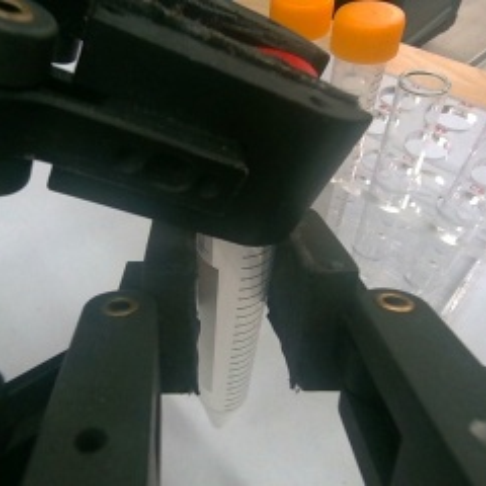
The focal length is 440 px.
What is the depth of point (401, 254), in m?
0.17
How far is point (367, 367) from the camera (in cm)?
7.7
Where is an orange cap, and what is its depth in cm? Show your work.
Position in the image: (369, 25)
Endpoints: (333, 33), (401, 33)
Span in the image = 401 - 333 = 68 px
Actual span: about 2.0 cm
Distance = focal length * actual span / span in the image = 440 * 2.0 / 68 = 12.9 cm
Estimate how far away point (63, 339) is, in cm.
20.3
